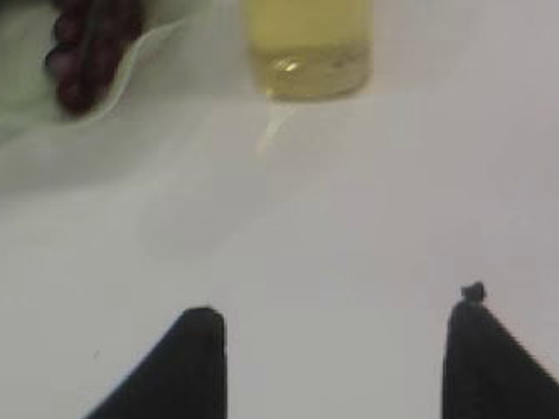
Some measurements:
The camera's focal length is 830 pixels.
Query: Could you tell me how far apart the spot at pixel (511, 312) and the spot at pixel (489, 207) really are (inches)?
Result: Approximately 1.9 inches
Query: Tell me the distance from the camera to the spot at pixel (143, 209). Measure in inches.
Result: Approximately 15.2 inches
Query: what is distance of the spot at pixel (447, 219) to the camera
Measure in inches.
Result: Approximately 14.4 inches
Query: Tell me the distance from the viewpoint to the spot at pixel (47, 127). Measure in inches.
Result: Approximately 15.7 inches
